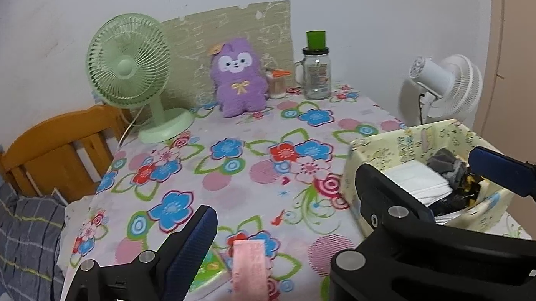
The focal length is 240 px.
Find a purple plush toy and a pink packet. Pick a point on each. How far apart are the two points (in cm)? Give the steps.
Purple plush toy: at (237, 79), depth ≈ 57.4 cm
Pink packet: at (250, 274), depth ≈ 23.3 cm
Offset in the image plane ≈ 32.9 cm
Depth offset = 57.4 − 23.3 = 34.1 cm
Total distance = √(offset in the image plane² + depth offset²) = √(32.9² + 34.1²) = 47.4 cm
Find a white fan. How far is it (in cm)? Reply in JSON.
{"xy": [445, 91], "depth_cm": 72.0}
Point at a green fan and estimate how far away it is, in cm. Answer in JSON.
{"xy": [132, 75], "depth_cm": 38.3}
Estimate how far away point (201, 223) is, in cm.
9.5
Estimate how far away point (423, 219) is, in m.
0.069
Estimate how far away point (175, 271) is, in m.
0.068
